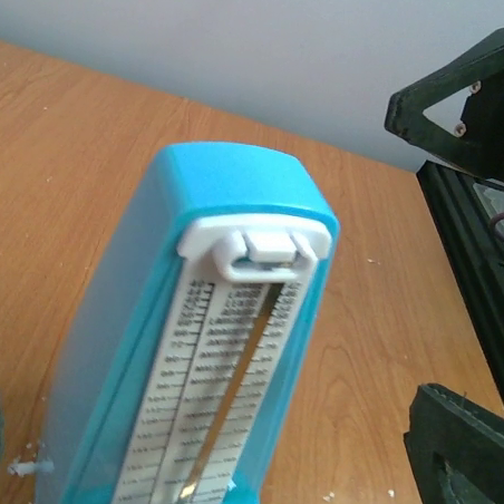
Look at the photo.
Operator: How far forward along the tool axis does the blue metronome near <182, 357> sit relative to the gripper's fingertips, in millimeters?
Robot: It's 12 mm.
